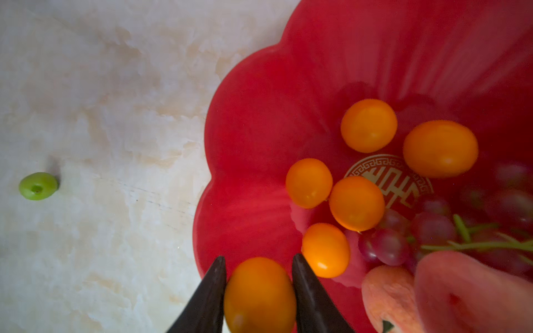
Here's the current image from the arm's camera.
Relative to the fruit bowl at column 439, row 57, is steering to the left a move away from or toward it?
away from
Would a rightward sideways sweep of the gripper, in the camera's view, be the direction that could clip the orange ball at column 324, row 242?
yes
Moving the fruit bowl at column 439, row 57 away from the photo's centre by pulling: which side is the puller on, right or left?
right
